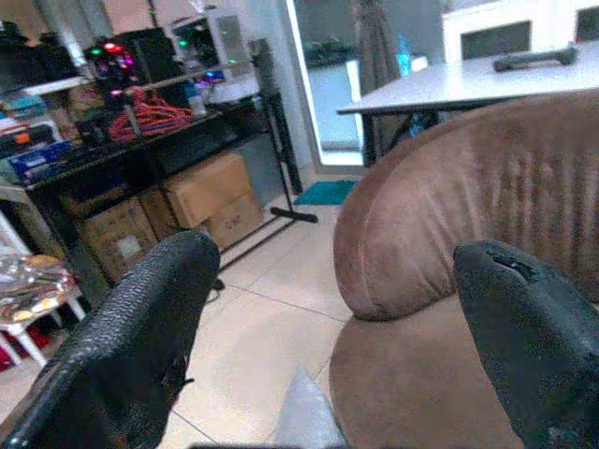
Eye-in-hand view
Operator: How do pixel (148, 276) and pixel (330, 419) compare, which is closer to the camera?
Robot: pixel (148, 276)
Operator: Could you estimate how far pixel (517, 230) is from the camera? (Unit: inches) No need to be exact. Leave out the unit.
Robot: 28
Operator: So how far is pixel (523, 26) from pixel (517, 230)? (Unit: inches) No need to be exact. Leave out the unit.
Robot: 35
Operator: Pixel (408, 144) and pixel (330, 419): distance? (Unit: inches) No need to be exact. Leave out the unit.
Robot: 22
